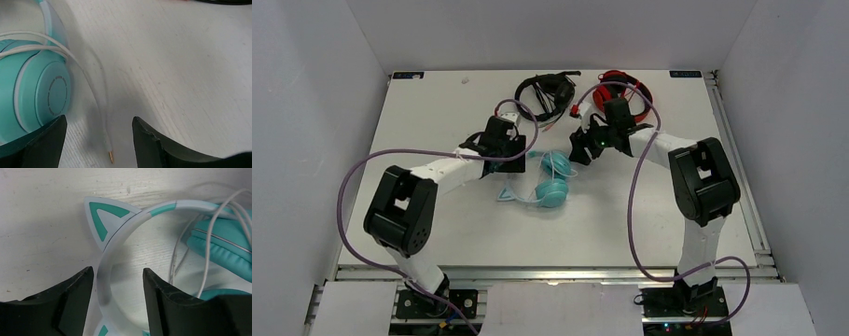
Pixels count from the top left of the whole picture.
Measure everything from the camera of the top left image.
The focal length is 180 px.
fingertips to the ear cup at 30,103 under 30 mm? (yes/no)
No

